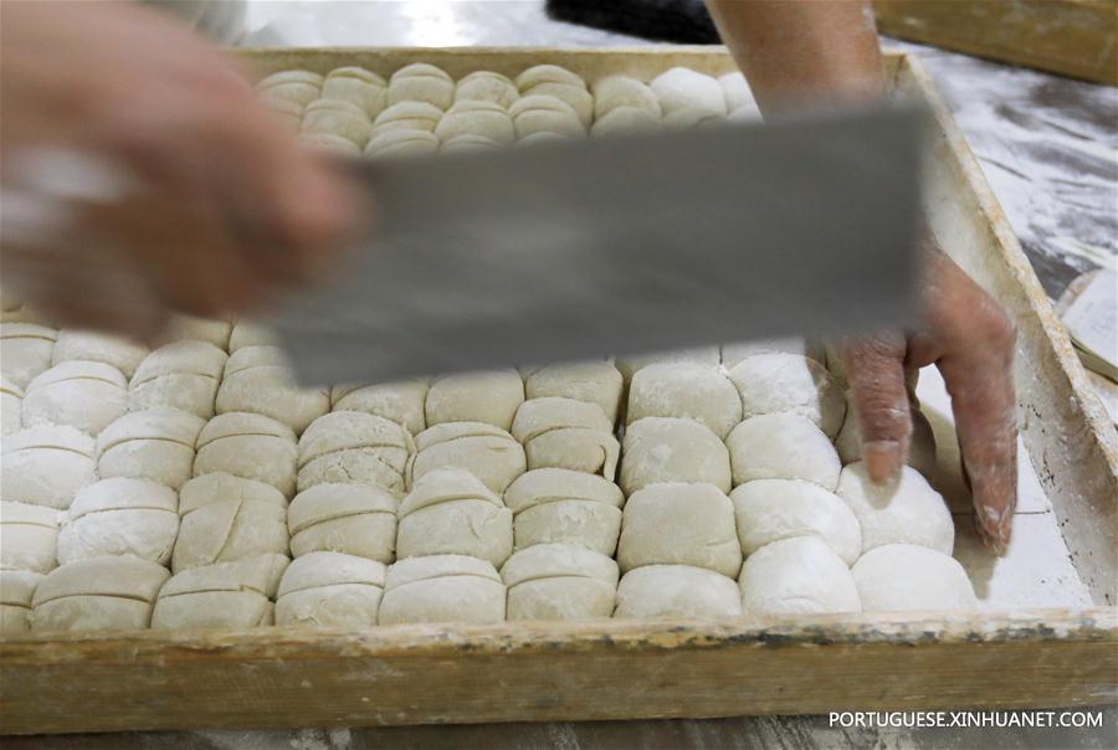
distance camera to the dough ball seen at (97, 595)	0.56 m
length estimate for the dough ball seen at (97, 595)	0.05 m
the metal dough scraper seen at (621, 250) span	0.18 m
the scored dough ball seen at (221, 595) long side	0.05 m
